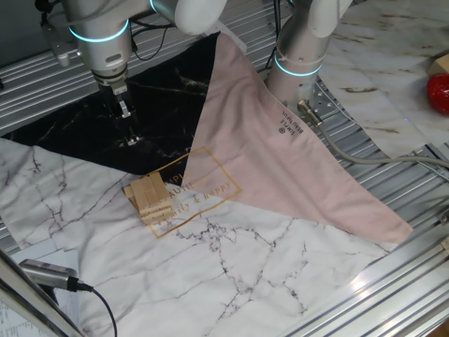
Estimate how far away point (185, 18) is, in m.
0.647
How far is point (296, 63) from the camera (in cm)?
107.3
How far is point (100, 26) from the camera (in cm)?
68.4
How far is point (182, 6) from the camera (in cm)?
63.7
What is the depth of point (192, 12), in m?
0.642
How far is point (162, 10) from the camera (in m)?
0.672
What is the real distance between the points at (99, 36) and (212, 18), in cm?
18.5
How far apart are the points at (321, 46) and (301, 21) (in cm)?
9.4
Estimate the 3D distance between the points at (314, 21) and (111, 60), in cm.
47.0
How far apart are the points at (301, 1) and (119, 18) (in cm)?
44.0
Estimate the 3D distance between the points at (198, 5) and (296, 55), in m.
0.483
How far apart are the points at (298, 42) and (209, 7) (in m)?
0.432
